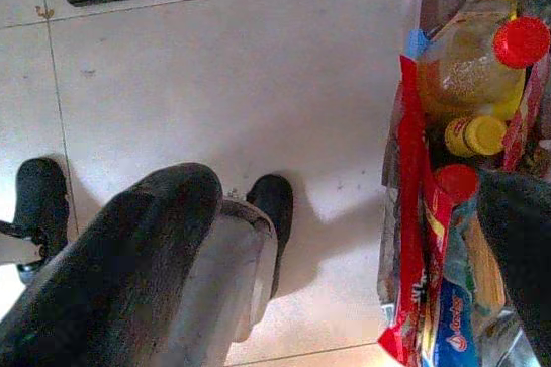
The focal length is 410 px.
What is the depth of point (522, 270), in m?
0.082
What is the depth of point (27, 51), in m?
0.646
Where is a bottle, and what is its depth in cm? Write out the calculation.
Pixel: (469, 136)
Edges: (475, 117), (475, 155)
Size in pixels = 155 - 117 = 38 px
True size ≈ 2.6 cm
Depth = focal length · true size / size in pixels = 410 · 2.6 / 38 = 28.1 cm
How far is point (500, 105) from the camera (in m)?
0.293
